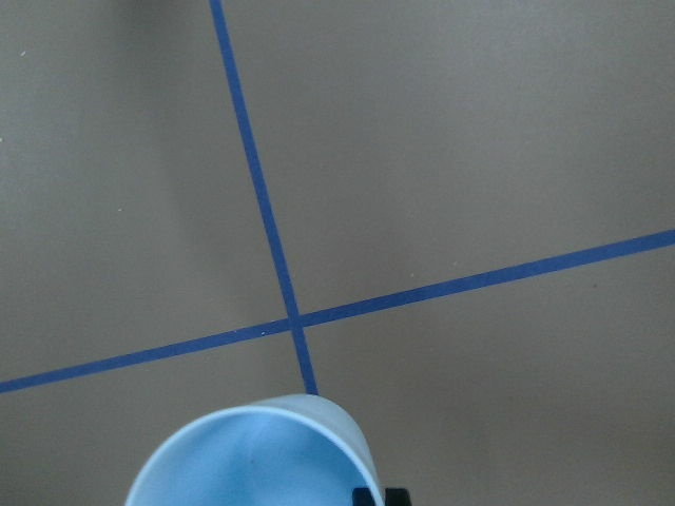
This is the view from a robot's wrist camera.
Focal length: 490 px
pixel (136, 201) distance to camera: 42.2 cm
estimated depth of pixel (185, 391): 40.6 cm
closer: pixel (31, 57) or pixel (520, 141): pixel (520, 141)
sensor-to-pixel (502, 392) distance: 34.6 cm
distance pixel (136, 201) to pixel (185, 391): 16.8 cm
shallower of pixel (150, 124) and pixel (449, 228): pixel (449, 228)
